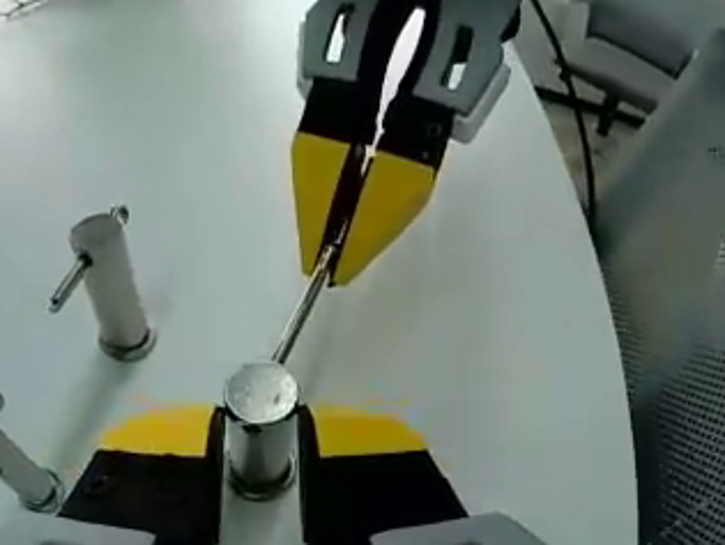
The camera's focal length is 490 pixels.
Say which is nearer to the lens: the spot at pixel column 42, row 435 or the spot at pixel column 155, row 83.
1) the spot at pixel column 42, row 435
2) the spot at pixel column 155, row 83
Answer: 1)
Quick check: how far is the spot at pixel column 281, row 520 from the spot at pixel column 219, row 205?
1) 0.106 m
2) 0.289 m
3) 0.064 m
4) 0.175 m
Answer: 4)
At what distance from the camera does the spot at pixel column 281, row 520 appear?
1) 0.095 m
2) 0.158 m
3) 0.261 m
Answer: 2)
what is distance of the spot at pixel column 258, row 102 to the camera
1) 0.351 m
2) 0.493 m
Answer: 1)
